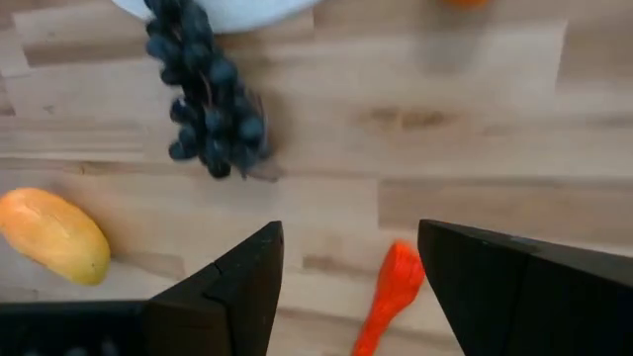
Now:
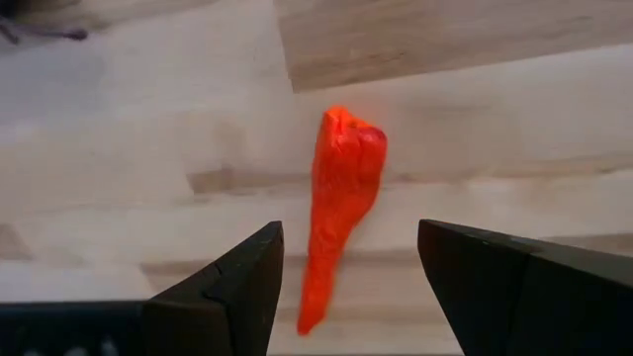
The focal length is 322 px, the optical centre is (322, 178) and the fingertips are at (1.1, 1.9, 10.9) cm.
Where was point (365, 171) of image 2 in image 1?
[413, 275]
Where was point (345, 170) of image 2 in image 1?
[401, 276]
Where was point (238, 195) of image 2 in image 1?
[331, 275]
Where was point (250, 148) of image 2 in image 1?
[344, 250]
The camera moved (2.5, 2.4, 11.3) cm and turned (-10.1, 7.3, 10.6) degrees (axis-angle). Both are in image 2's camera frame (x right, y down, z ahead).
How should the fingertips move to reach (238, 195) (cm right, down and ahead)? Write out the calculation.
Match in image 1: (331, 275)
Lens distortion: small
With the camera's turn undone = (331, 275) rotated by (10.1, -7.3, -10.6) degrees = (302, 217)
Disparity in x = 302 − 238 = 64 px
Pixels from centre = 302 − 322 = -20 px
Depth = (focal length × move right − pixels from centre × move ahead) / disparity = (322 × 2.5 − (-20) × 11.3) / 64 = (805 − (-226)) / 64 = 1031 / 64 = 16.1 cm
Right of the camera = (x − centre x) × depth / focal length = (238 − 322) × 16.1 / 322 = -4.2 cm
Down from the camera = (y − centre y) × depth / focal length = (195 − 178) × 16.1 / 322 = 0.9 cm
Offset = (right, down, depth) − fingertips = (-4.2, 0.9, 16.1) − (1.1, 1.9, 10.9) = (-5.3, -1.0, 5.2) cm
Between the fingers? no
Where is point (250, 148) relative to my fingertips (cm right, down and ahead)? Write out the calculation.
Match in image 1: (344, 250)
Lens distortion: small
With the camera's turn undone = (344, 250) rotated by (10.1, -7.3, -10.6) degrees = (310, 191)
Disparity in x = 310 − 250 = 60 px
Pixels from centre = 310 − 322 = -12 px
Depth = (focal length × move right − pixels from centre × move ahead) / disparity = (322 × 2.5 − (-12) × 11.3) / 60 = (805 − (-135.6)) / 60 = 940.6 / 60 = 15.7 cm
Right of the camera = (x − centre x) × depth / focal length = (250 − 322) × 15.7 / 322 = -3.5 cm
Down from the camera = (y − centre y) × depth / focal length = (148 − 178) × 15.7 / 322 = -1.5 cm
Offset = (right, down, depth) − fingertips = (-3.5, -1.5, 15.7) − (1.1, 1.9, 10.9) = (-4.6, -3.4, 4.8) cm
Between the fingers? no
